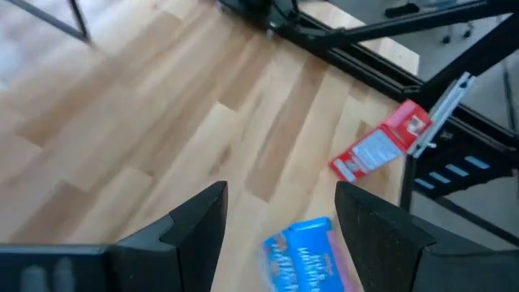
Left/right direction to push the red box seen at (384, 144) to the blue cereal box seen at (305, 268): left.
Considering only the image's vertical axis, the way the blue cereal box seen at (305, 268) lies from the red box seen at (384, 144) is down.
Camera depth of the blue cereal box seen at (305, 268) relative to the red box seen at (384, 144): closer.
